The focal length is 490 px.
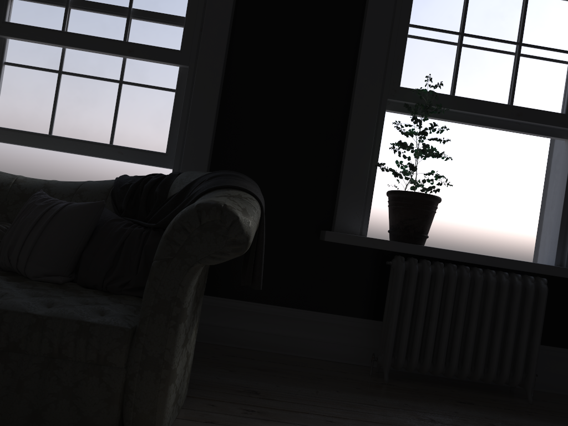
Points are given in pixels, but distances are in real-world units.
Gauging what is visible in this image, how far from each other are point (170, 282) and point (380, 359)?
1.90 metres

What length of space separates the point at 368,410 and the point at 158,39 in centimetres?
276

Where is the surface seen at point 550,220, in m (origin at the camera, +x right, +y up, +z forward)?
(2.06, 0.02, 3.80)

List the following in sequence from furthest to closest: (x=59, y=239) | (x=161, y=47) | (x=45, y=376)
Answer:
(x=161, y=47) → (x=59, y=239) → (x=45, y=376)

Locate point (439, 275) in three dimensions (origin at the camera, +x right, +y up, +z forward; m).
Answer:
(1.01, -0.34, 3.20)

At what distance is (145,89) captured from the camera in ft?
11.4

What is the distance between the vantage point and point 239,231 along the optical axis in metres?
1.84

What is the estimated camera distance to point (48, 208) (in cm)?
250

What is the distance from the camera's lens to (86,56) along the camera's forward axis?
3473 millimetres

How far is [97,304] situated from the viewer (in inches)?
80.2

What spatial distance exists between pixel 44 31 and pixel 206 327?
2.33m

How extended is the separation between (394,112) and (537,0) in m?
1.31

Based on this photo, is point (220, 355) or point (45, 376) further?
point (220, 355)

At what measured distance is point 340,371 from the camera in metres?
3.27

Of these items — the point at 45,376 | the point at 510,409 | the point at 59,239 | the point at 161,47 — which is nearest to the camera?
the point at 45,376

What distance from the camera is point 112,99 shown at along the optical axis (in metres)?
3.48

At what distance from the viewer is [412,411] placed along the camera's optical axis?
2.68 meters

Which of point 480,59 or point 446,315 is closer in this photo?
point 446,315

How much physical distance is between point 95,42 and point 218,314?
6.81 ft

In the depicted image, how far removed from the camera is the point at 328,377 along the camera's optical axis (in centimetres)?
310

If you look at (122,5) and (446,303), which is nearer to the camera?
(446,303)

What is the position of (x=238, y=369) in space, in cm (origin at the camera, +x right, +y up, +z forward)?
(-28, -88, 296)

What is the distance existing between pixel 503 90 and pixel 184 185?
7.91 feet
